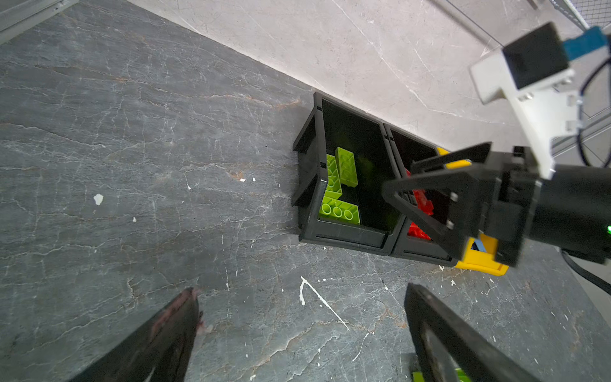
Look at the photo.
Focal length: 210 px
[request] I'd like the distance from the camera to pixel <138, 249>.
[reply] Along the camera's viewing axis, pixel <138, 249> is 185 millimetres out.
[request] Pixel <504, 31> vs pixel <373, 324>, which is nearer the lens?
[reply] Between pixel <504, 31> and pixel <373, 324>, the one closer to the camera is pixel <373, 324>.
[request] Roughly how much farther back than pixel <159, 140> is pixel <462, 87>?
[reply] The front-to-back separation from pixel <159, 140> back to pixel <462, 87> is 260 millimetres.
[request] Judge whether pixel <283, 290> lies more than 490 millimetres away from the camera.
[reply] No.
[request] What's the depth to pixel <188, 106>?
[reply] The camera is separated from pixel <188, 106> by 283 millimetres.
